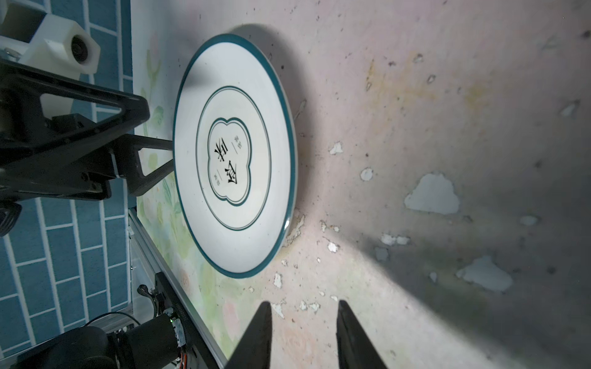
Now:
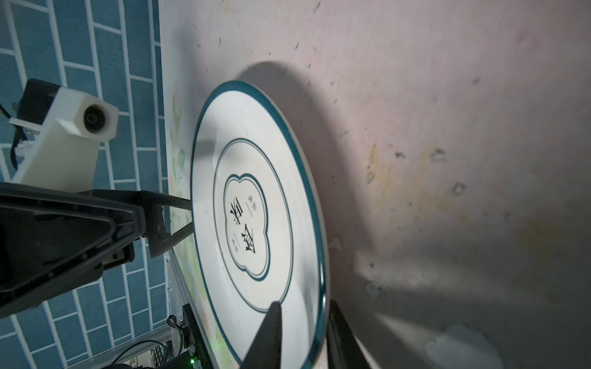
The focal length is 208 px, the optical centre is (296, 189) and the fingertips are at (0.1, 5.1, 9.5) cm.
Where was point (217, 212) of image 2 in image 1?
[200, 151]
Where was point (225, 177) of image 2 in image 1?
[211, 120]
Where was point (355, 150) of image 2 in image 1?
[357, 67]
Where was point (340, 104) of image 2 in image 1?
[345, 31]
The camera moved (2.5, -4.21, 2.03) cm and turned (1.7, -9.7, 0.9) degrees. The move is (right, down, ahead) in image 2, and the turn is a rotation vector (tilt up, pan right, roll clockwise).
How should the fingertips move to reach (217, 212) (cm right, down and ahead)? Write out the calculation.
In image 1: (200, 151)
Lens distortion: small, but non-square pixels can throw off triangulation
Estimated depth ≈ 18.6 cm
Right of the camera ≈ -7.1 cm
Down from the camera ≈ 1.9 cm
From the fingertips = (right, down, depth) - fingertips = (-7.1, 1.9, 18.6) - (0.1, 5.1, 9.5) = (-7.2, -3.2, 9.1) cm
Between the fingers? no
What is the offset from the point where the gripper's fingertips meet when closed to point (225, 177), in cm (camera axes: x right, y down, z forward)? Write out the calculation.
In image 1: (211, 120)
Lens distortion: small, but non-square pixels can throw off triangulation
Estimated depth ≈ 16.3 cm
Right of the camera = (x - centre x) × depth / focal length = (225 - 296) × 16.3 / 208 = -5.6 cm
Down from the camera = (y - centre y) × depth / focal length = (177 - 189) × 16.3 / 208 = -0.9 cm
From the fingertips = (right, down, depth) - fingertips = (-5.6, -0.9, 16.3) - (0.1, 5.1, 9.5) = (-5.7, -6.0, 6.8) cm
Between the fingers? no
